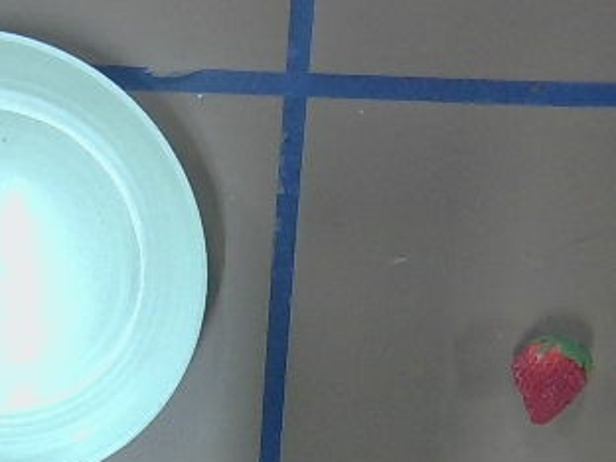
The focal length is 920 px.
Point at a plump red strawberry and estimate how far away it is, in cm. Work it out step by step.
Pixel: (553, 364)
Endpoints: (523, 398), (577, 344)
Size in pixels = √((577 − 523)² + (398 − 344)²) = 76 px
True size ≈ 3.4 cm
Depth = focal length × true size / size in pixels = 920 × 3.4 / 76 = 41.2 cm
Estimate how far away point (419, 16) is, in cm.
38.2
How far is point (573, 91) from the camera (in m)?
0.388
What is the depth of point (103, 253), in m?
0.410
